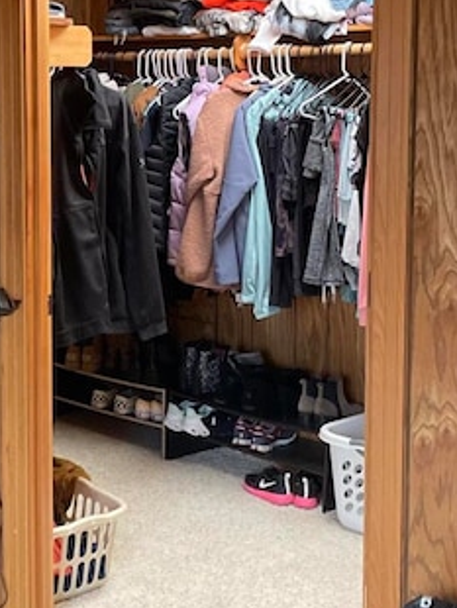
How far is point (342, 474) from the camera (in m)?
3.86
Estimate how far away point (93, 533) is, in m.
3.36
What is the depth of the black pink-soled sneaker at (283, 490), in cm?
412.9
